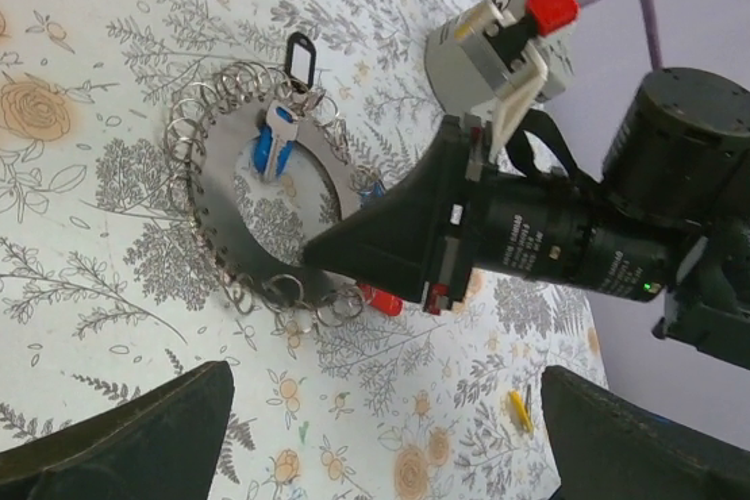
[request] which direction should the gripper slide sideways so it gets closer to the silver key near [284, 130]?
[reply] Left.
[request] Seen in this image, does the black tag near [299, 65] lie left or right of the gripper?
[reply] Left.
